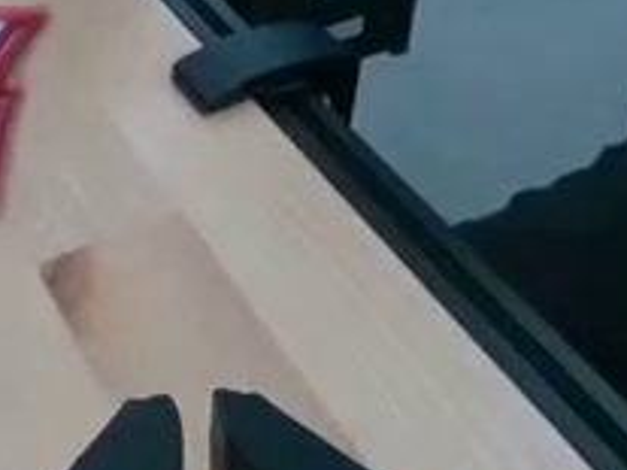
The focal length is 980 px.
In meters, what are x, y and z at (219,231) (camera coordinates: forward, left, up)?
(0.287, 0.028, 0.001)

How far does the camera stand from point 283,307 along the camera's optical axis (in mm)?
269

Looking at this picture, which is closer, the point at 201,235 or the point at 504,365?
the point at 504,365

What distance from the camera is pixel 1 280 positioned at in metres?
0.27

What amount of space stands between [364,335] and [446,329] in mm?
21

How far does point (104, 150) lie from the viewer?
309 millimetres

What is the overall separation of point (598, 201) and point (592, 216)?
14mm

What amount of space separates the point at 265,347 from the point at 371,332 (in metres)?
0.03

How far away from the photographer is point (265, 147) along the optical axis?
314 mm

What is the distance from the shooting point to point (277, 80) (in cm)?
33.3

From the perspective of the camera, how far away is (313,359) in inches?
10.11

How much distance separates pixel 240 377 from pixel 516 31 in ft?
5.24

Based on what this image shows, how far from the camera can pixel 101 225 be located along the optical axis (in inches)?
11.26

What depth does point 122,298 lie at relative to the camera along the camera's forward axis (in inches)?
10.48

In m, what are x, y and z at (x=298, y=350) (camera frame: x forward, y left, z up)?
(0.259, 0.005, -0.030)

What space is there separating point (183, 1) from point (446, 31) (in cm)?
142.9

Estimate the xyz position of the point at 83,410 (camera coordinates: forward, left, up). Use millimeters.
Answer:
(240, 57, -44)

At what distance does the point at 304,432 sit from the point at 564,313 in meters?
0.51

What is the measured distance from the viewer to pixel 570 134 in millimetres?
1575
